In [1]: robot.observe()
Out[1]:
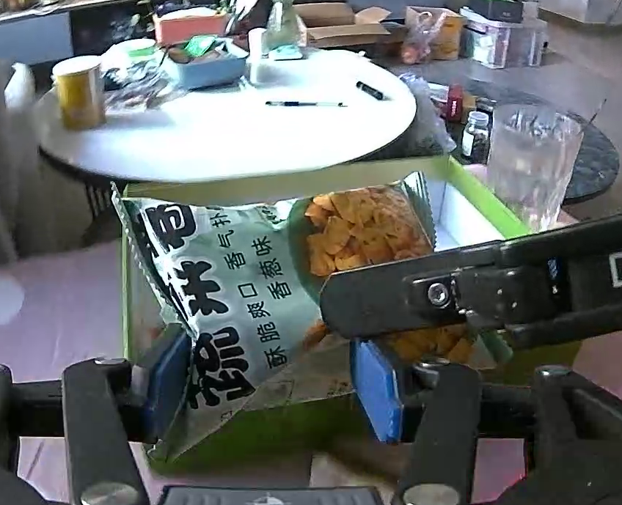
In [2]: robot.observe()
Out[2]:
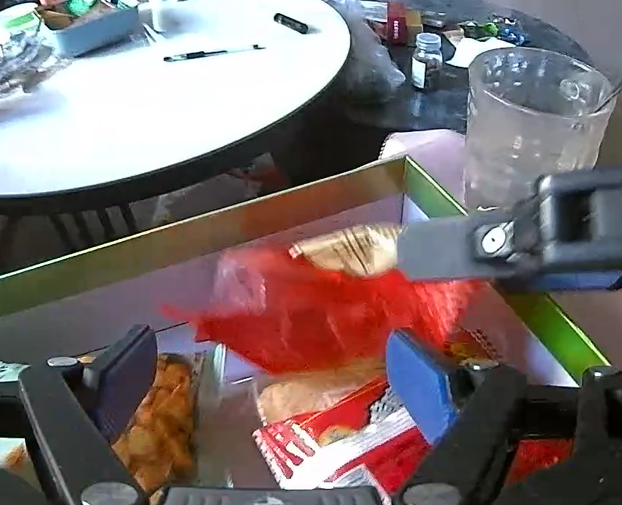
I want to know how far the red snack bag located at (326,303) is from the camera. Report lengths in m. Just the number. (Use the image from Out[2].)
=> 0.199
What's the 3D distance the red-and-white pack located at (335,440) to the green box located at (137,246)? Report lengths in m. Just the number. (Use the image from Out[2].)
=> 0.126
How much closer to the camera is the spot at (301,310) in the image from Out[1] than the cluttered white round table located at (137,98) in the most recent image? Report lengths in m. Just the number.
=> 0.537
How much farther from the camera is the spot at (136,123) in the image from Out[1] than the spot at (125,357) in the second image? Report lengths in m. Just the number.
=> 0.796
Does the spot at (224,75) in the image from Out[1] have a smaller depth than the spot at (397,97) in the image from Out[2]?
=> No
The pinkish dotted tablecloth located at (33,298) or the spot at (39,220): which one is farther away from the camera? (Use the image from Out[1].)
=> spot at (39,220)
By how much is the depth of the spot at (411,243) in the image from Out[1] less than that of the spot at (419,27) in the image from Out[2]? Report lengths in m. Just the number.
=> 0.768
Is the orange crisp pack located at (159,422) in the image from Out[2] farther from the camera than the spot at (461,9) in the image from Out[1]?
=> No
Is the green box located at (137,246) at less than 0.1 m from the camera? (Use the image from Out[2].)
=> No
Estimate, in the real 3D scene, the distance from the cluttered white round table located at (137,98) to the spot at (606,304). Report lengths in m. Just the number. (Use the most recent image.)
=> 0.612
